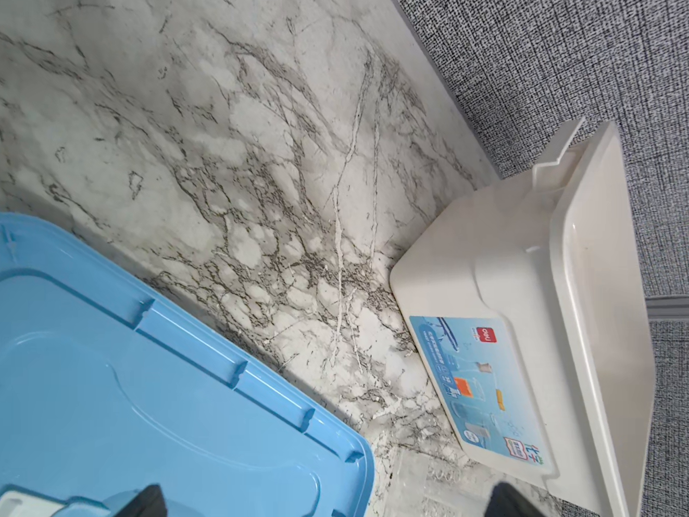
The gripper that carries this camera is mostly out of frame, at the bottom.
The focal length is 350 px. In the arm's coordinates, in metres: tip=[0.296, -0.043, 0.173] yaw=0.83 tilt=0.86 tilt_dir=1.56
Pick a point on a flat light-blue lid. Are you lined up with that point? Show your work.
Flat light-blue lid: at (27, 364)
Spot straight below the gripper: (151, 407)
Offset right in the picture ≈ -0.059 m
Offset up in the picture ≈ 0.029 m
Picture right, in the arm's axes = (cos(yaw), sin(yaw)) = (cos(0.83), sin(0.83)) = (0.675, 0.738)
Picture up, in the arm's axes = (-sin(yaw), cos(yaw)) = (-0.738, 0.675)
Move = offset right × picture right + offset up × picture up = -0.059 × (0.675, 0.738) + 0.029 × (-0.738, 0.675) = (-0.061, -0.024) m
Goal = tip + move = (0.296, -0.043) + (-0.061, -0.024) = (0.235, -0.067) m
Length of the move = √((-0.061)² + (-0.024)²) = 0.066 m
Lined up (within 0.02 m)? 0.066 ≥ 0.02, so no
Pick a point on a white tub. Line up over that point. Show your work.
White tub: at (514, 244)
Spot straight below the gripper: (151, 407)
Offset right in the picture ≈ 0.209 m
Offset up in the picture ≈ 0.103 m
Picture right, in the arm's axes = (cos(yaw), sin(yaw)) = (cos(0.83), sin(0.83)) = (0.675, 0.738)
Picture up, in the arm's axes = (-sin(yaw), cos(yaw)) = (-0.738, 0.675)
Move = offset right × picture right + offset up × picture up = 0.209 × (0.675, 0.738) + 0.103 × (-0.738, 0.675) = (0.065, 0.224) m
Goal = tip + move = (0.296, -0.043) + (0.065, 0.224) = (0.361, 0.181) m
Length of the move = √(0.065² + 0.224²) = 0.233 m
Lined up before the move (within 0.02 m)? 0.233 ≥ 0.02, so no
